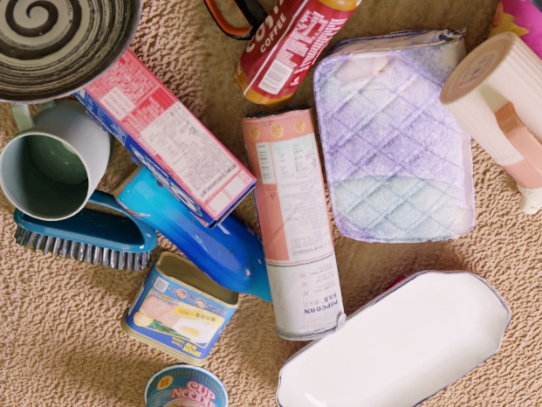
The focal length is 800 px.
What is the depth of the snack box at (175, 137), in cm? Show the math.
Edges: (102, 74), (235, 206)
Physical span across the view ≈ 16.9 cm
Span in pixels = √((235 − 102)² + (206 − 74)²) = 187 px
Depth = focal length × physical span ÷ span in pixels = 800 × 16.9 ÷ 187 = 72.3 cm
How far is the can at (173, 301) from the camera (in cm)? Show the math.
Edges: (139, 289), (220, 336)
Physical span across the view ≈ 9.8 cm
Span in pixels = √((220 − 139)² + (336 − 289)²) = 94 px
Depth = focal length × physical span ÷ span in pixels = 800 × 9.8 ÷ 94 = 83.4 cm
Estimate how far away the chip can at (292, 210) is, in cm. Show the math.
Edges: (276, 113), (315, 338)
Physical span across the view ≈ 21.7 cm
Span in pixels = √((315 − 276)² + (338 − 113)²) = 228 px
Depth = focal length × physical span ÷ span in pixels = 800 × 21.7 ÷ 228 = 76.1 cm
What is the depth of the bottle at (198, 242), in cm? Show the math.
Edges: (126, 182), (271, 299)
Physical span across the view ≈ 18.6 cm
Span in pixels = √((271 − 126)² + (299 − 182)²) = 186 px
Depth = focal length × physical span ÷ span in pixels = 800 × 18.6 ÷ 186 = 80.0 cm
